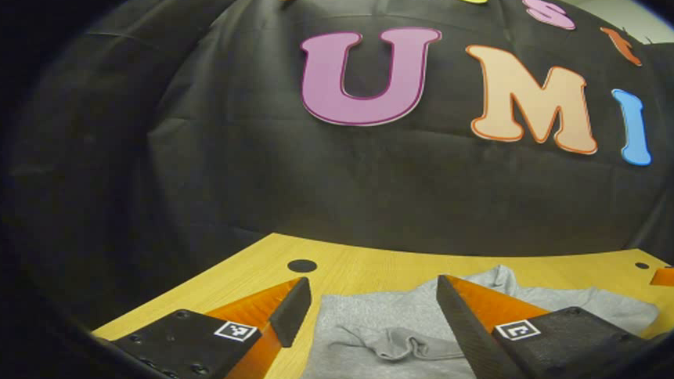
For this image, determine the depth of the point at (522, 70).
14.6 inches.
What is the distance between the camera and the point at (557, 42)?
12.7 inches.
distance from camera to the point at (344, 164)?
20.2 inches.
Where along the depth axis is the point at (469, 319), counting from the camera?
2.9 inches.
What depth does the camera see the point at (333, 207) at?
21.2 inches.
